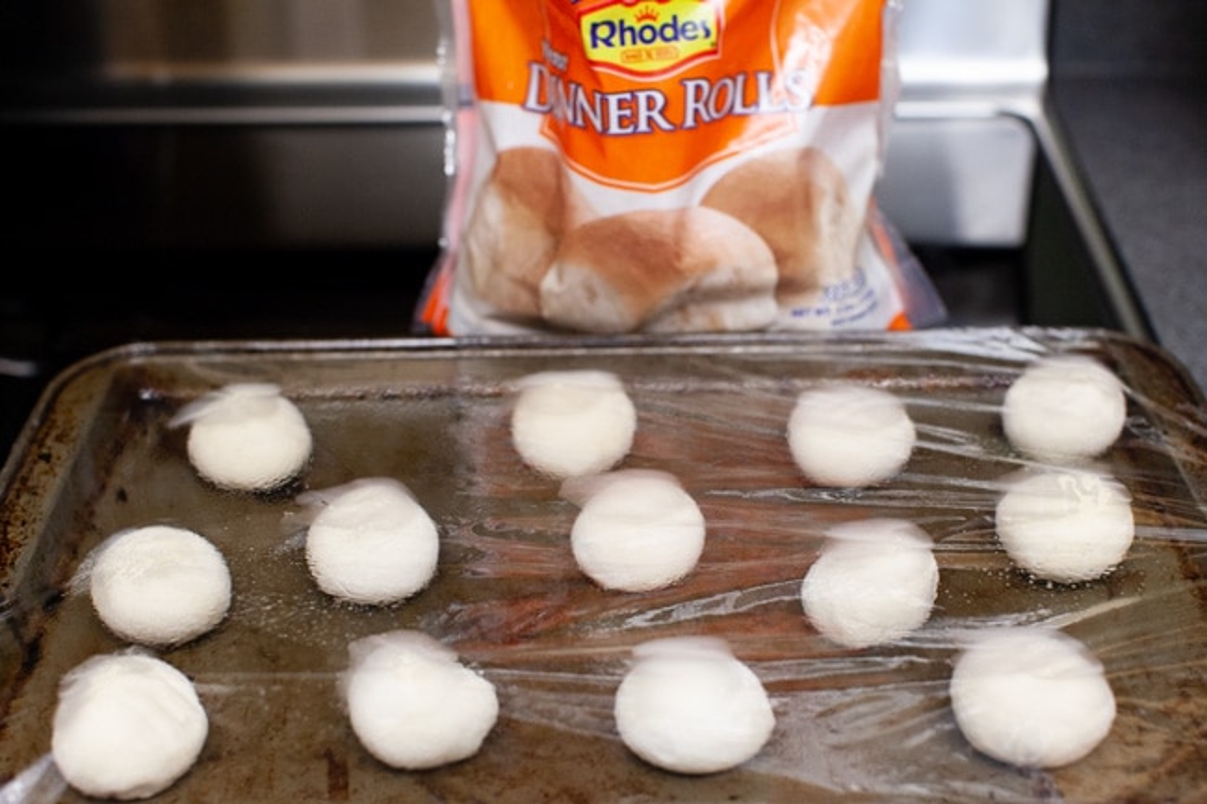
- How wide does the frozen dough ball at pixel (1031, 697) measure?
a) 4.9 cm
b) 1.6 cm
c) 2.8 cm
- a
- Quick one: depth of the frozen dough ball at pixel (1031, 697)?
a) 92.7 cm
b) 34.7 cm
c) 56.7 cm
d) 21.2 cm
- c
